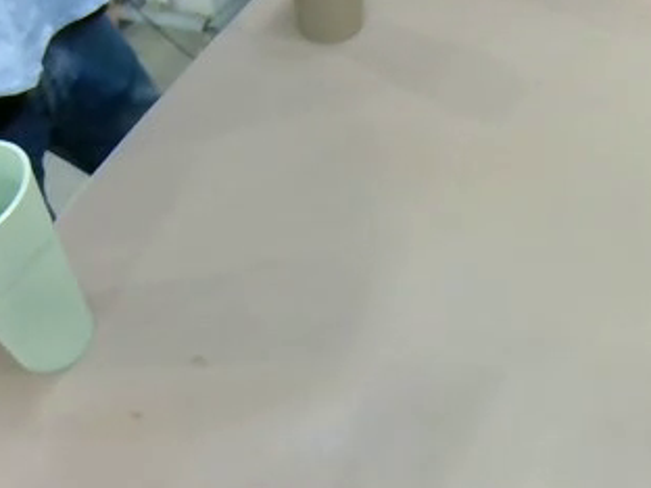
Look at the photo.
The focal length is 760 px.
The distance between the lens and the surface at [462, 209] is 0.593 m.
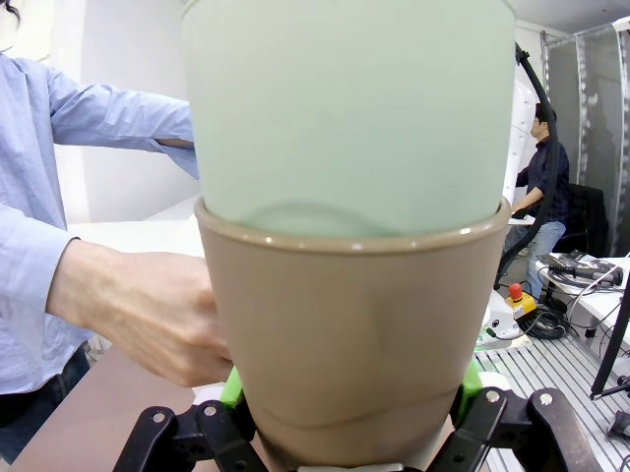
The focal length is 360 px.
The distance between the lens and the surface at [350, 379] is 0.074 m.
